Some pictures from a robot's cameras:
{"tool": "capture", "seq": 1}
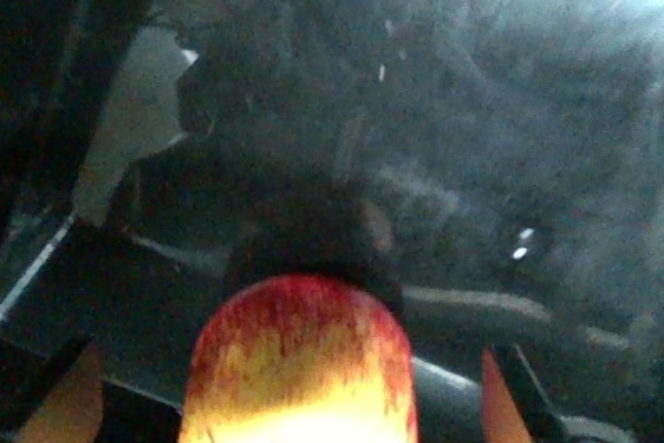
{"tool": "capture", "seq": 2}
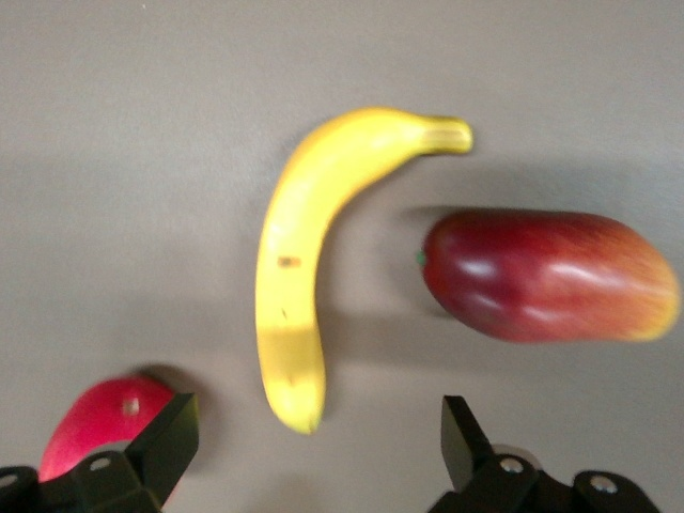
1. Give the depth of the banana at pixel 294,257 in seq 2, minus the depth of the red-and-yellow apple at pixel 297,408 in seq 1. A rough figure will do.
2 in
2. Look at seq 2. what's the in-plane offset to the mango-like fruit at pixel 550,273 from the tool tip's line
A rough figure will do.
4 in right; 2 in up
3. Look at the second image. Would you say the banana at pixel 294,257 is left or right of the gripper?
Left
